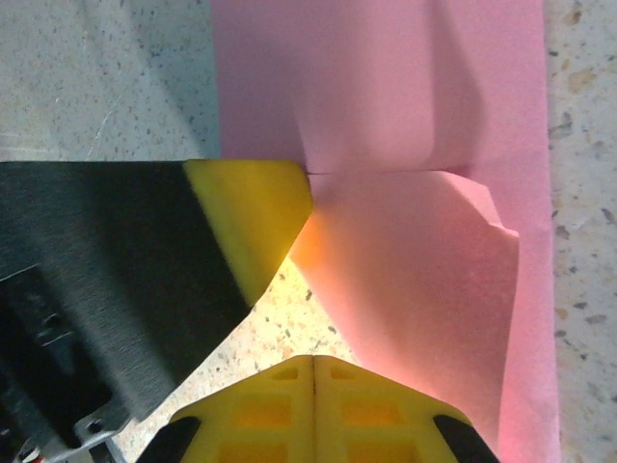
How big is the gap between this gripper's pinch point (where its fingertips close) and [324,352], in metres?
0.02

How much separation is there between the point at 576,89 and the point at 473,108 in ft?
0.06

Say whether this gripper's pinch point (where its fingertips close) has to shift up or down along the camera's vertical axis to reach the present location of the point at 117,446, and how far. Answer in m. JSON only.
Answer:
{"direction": "down", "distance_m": 0.104}

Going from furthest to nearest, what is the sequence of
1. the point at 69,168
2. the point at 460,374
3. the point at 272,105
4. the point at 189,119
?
the point at 189,119 → the point at 272,105 → the point at 460,374 → the point at 69,168

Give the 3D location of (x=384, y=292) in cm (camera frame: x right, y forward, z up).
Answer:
(2.0, 10.0, -1.5)

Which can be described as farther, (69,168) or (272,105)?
(272,105)

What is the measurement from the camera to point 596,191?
0.07 metres

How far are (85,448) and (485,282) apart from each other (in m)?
0.10

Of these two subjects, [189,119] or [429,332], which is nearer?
[429,332]

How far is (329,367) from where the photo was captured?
0.272ft

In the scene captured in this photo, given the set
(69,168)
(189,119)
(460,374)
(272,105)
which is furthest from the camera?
(189,119)

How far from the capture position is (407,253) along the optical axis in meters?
0.09

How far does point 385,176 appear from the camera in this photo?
0.314 ft

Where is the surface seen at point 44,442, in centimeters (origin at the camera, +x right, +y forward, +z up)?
(-5.6, 7.9, -4.4)

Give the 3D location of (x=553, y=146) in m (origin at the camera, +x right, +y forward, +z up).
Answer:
(0.047, 0.072, 0.017)

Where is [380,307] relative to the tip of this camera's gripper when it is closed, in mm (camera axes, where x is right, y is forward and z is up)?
(18, 8, 15)

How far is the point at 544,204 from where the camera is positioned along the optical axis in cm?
7.4

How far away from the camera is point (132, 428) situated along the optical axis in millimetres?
224

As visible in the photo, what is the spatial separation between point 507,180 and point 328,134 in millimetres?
48

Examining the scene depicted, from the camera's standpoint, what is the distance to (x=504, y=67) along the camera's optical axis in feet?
0.25

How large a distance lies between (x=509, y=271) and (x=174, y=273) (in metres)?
0.07

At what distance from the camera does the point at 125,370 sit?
0.250ft

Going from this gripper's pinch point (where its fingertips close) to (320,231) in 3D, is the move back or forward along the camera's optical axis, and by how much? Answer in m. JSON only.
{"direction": "forward", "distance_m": 0.019}

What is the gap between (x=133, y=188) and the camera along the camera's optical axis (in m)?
0.07

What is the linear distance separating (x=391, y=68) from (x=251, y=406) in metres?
0.08

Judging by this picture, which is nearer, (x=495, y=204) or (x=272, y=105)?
(x=495, y=204)
